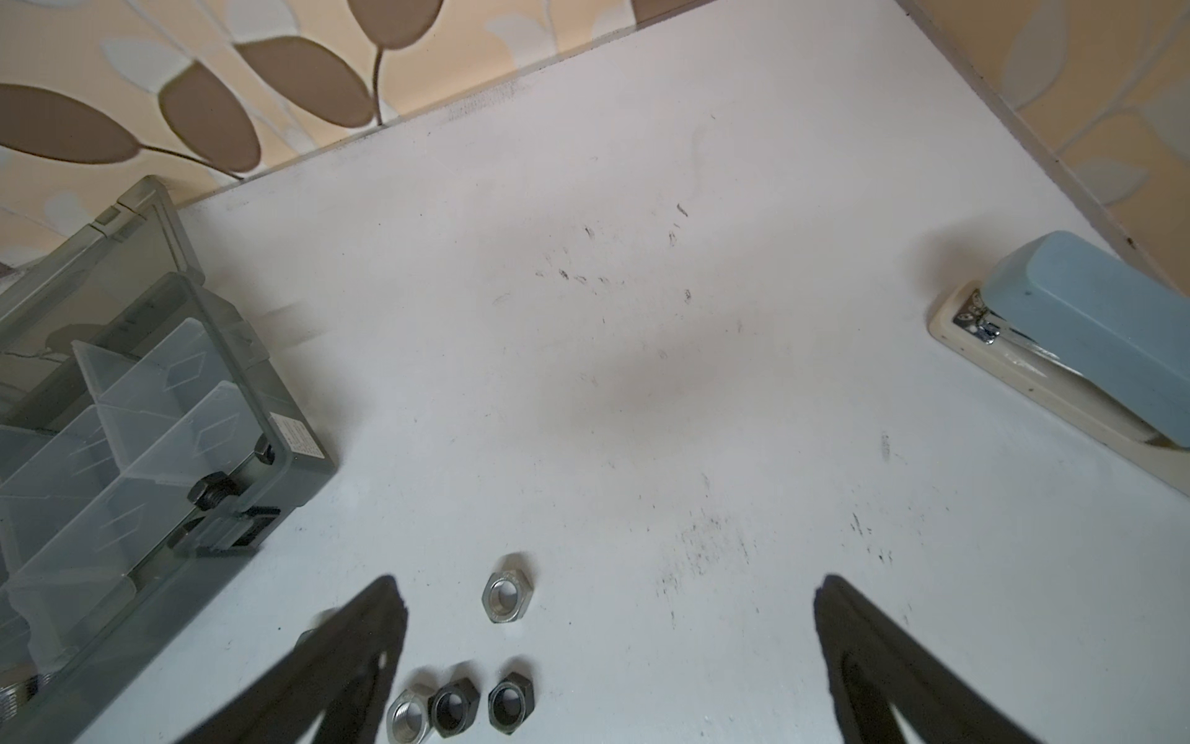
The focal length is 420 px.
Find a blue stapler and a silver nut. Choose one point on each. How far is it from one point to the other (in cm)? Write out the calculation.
Blue stapler: pixel (1068, 323), depth ≈ 18.6 cm
Silver nut: pixel (510, 590), depth ≈ 24.1 cm
Difference across the image ≈ 29.6 cm
Depth difference = 24.1 − 18.6 = 5.5 cm
Distance = √(difference across the image² + depth difference²) = √(29.6² + 5.5²) = 30.1 cm
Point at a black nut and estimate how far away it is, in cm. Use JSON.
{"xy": [510, 699], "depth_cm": 22.1}
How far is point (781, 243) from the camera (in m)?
0.29
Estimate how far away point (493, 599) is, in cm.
23.4
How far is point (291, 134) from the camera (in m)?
0.42
